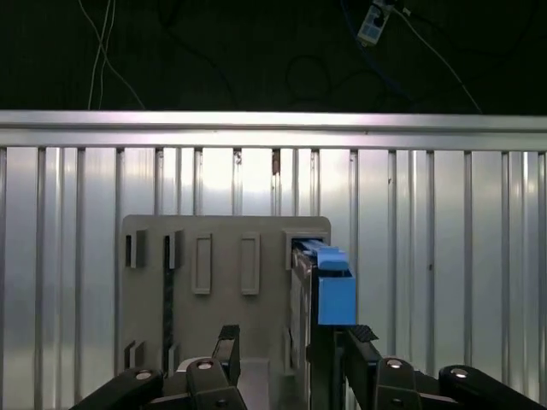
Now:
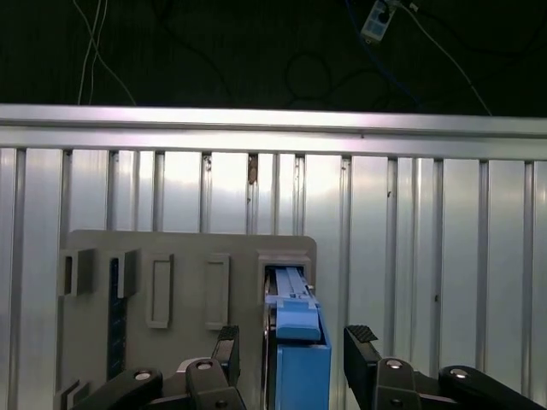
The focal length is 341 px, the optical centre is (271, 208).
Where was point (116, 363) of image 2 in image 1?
[169, 322]
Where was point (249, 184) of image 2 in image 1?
[273, 174]
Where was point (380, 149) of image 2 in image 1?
[382, 144]
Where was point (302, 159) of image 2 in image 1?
[316, 153]
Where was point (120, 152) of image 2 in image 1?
[165, 149]
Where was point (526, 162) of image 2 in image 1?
[503, 152]
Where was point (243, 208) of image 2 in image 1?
[268, 195]
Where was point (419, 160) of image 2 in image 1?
[414, 152]
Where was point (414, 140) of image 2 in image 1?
[410, 135]
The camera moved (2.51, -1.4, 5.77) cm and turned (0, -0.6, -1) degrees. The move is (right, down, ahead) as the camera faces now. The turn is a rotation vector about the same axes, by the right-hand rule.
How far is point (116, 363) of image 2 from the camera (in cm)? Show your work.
Same point in image 1: (169, 322)
Lens distortion: small
Corrected for the turn = (169, 322) rotated by (0, 0.6, 1) degrees = (171, 320)
Parallax in x = 171 - 116 = 55 px
Pixels from centre = 171 - 271 = -100 px
Depth = (focal length * move right - pixels from centre * move ahead) / parallax = (341 * 2.51 - (-100) * 5.77) / 55 = (855.91 - (-577)) / 55 = 1432.91 / 55 = 26.1 cm
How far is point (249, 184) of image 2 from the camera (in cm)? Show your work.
Same point in image 1: (273, 174)
Lens distortion: small
Corrected for the turn = (273, 174) rotated by (0, 0.6, 1) degrees = (277, 174)
Parallax in x = 277 - 249 = 28 px
Pixels from centre = 277 - 271 = 6 px
Depth = (focal length * move right - pixels from centre * move ahead) / parallax = (341 * 2.51 - 6 * 5.77) / 28 = (855.91 - 34.62) / 28 = 821.29 / 28 = 29.3 cm
